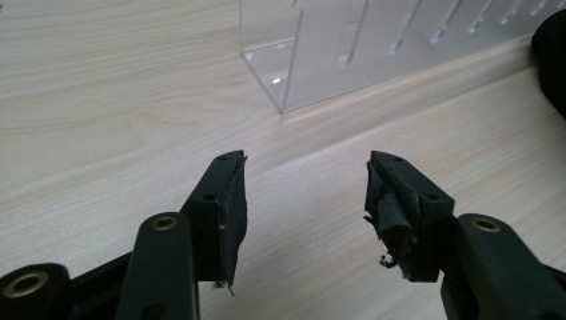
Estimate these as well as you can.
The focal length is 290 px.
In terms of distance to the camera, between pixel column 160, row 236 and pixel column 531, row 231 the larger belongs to pixel column 531, row 231.
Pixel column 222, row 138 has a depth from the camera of 17.2cm.
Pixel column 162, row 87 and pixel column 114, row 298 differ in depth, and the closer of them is pixel column 114, row 298.
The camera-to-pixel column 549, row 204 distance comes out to 17.6cm.
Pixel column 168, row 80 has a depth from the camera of 19.2cm.
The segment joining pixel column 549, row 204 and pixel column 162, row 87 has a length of 25.4cm.
